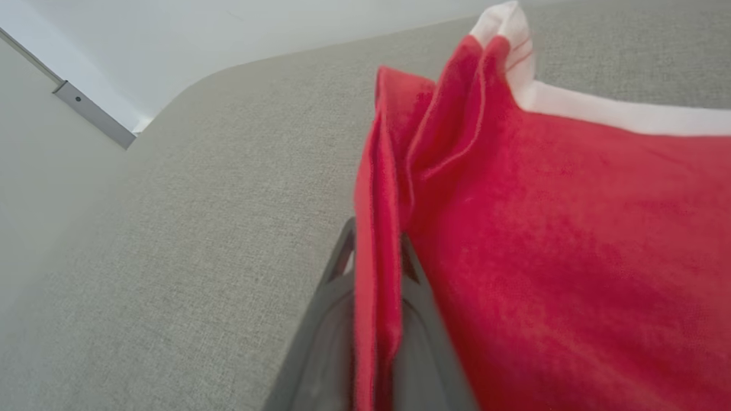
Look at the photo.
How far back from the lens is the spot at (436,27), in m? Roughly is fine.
Maybe 0.33 metres.

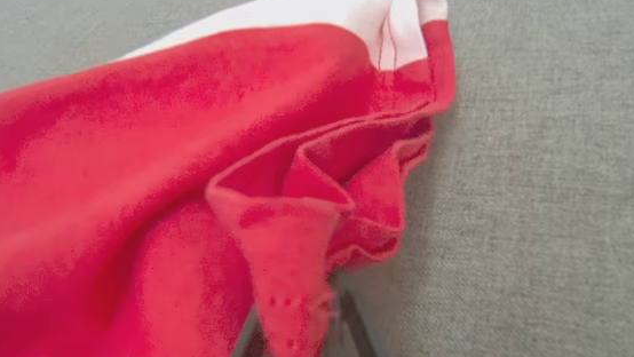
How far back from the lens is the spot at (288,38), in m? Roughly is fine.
Maybe 0.17 metres.

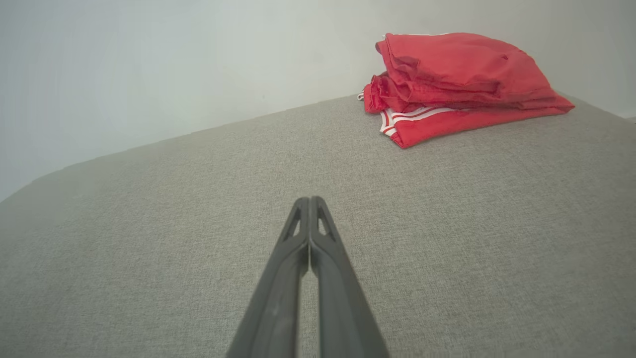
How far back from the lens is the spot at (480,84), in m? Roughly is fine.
Maybe 0.24 metres.

